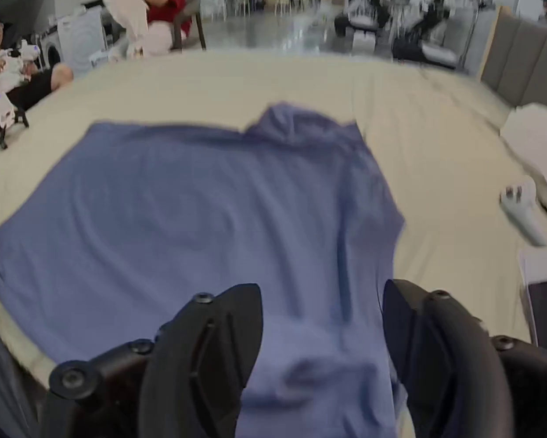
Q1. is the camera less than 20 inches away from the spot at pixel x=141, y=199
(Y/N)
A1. Y

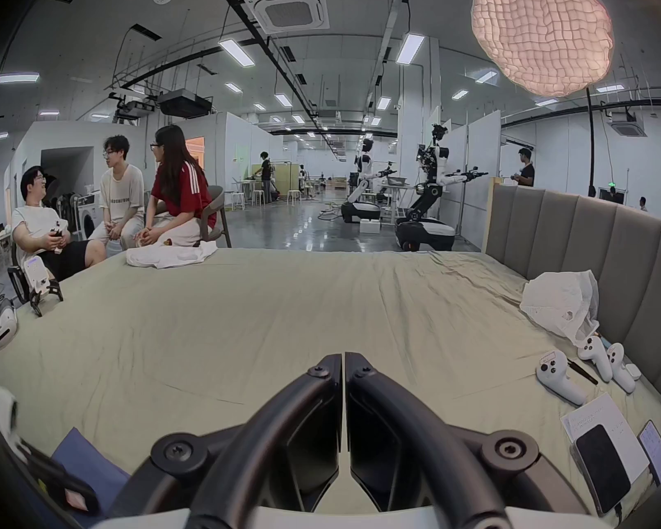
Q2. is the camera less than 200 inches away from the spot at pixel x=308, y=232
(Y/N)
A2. Y

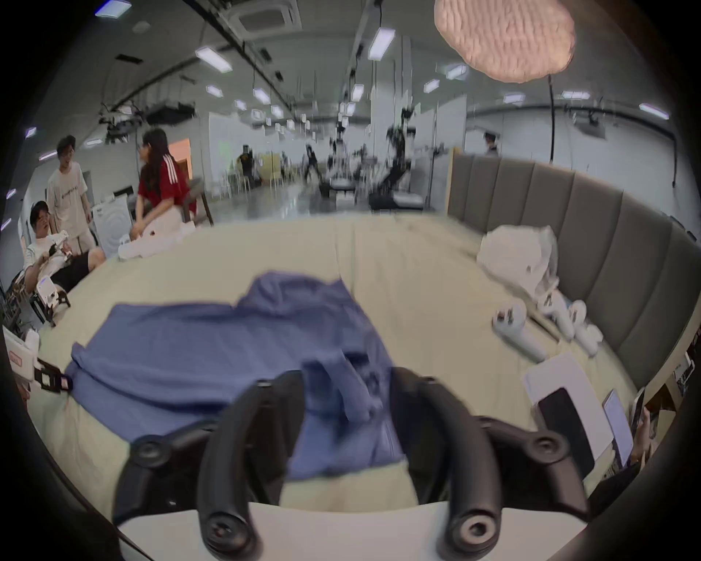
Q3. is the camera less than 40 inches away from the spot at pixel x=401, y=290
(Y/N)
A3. Y

